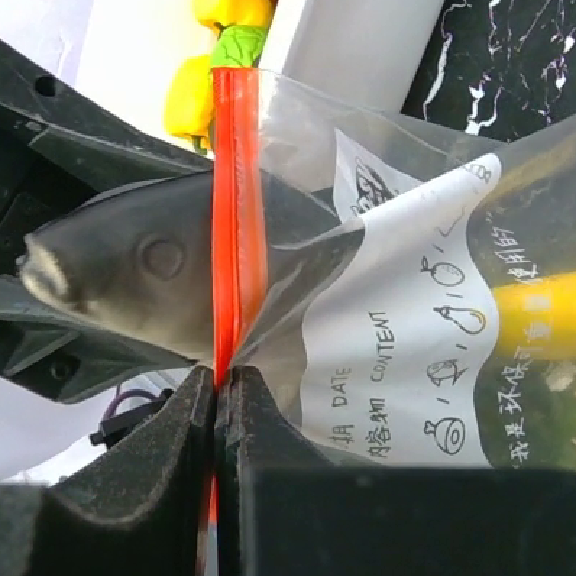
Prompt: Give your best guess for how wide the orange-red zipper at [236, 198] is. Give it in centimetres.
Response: 1.2

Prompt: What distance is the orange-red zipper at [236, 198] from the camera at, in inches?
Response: 5.6

